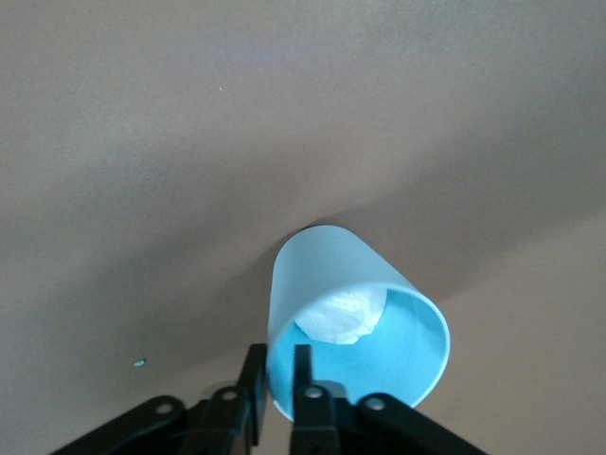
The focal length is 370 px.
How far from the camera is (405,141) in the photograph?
194 millimetres

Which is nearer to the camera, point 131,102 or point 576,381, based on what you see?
point 131,102

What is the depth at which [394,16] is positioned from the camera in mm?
172

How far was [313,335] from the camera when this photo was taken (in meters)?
0.197

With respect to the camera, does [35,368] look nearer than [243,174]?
No

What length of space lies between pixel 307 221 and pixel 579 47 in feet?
0.525

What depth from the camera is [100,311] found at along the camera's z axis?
235 millimetres

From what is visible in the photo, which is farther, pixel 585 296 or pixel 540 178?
pixel 585 296

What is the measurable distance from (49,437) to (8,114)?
0.795 feet

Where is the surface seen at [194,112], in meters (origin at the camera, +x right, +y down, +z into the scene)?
(-0.057, -0.060, 0.187)

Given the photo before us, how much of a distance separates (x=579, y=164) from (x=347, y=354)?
6.42 inches

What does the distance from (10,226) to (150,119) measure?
110 mm

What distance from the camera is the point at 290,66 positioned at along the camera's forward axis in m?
0.181

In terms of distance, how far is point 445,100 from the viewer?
0.611 ft

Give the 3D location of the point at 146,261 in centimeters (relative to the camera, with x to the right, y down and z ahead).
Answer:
(-9.6, 1.9, 22.1)

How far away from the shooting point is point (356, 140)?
0.194 m

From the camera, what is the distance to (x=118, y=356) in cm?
24.9

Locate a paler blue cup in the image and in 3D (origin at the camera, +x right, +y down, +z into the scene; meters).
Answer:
(327,275), at (0.009, 0.019, 0.147)
